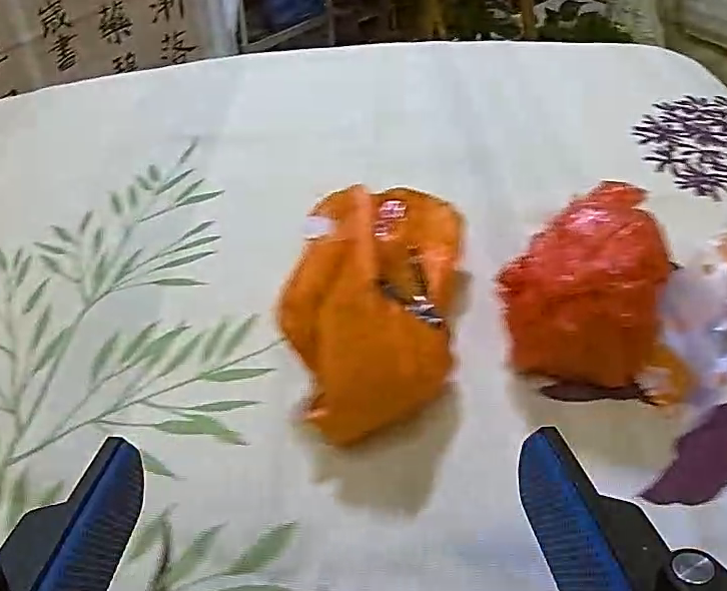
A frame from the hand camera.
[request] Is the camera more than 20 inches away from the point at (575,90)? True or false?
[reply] false
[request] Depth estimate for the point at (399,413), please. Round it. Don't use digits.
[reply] six inches
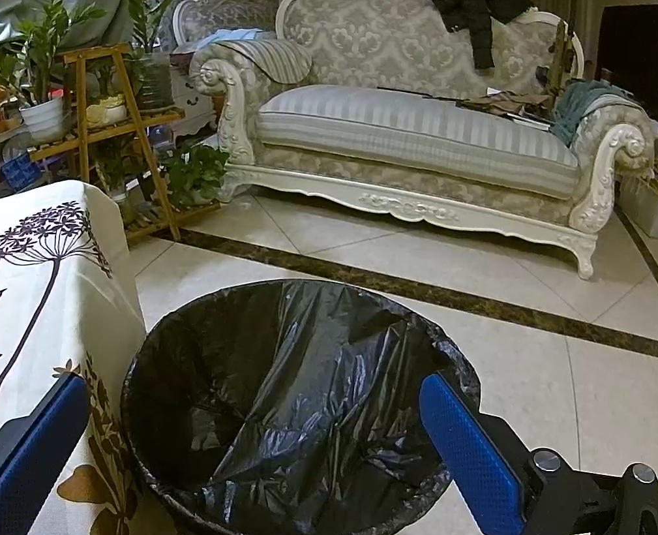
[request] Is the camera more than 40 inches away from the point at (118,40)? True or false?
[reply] true
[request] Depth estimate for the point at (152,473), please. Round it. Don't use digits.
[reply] nine inches
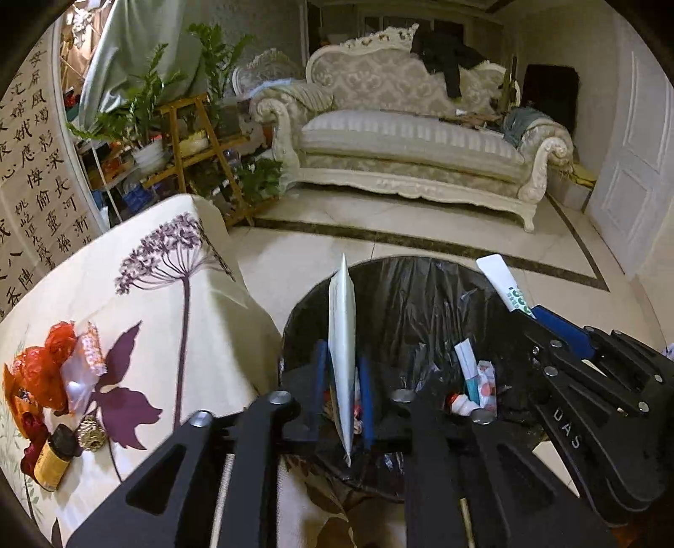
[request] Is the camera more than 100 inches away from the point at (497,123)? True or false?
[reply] false
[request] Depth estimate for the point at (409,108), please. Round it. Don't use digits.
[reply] fifty-eight inches
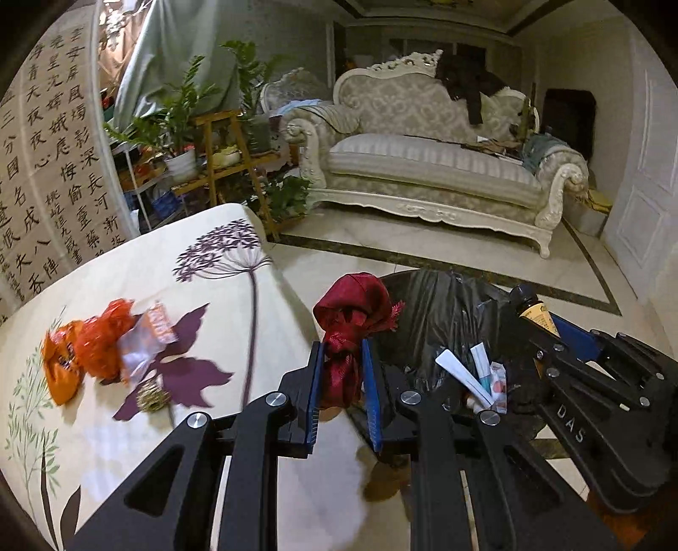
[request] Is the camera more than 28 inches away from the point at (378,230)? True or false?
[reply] true
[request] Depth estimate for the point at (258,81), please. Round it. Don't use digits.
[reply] thirty-seven inches
